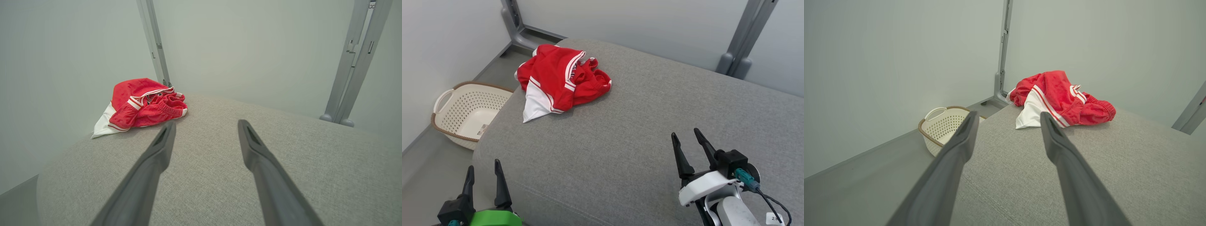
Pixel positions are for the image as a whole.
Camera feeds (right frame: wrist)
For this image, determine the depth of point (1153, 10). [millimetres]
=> 561
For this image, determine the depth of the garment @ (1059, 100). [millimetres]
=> 342
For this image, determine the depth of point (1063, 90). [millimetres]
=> 350
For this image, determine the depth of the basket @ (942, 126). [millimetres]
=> 753
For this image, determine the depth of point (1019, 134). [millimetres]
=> 325
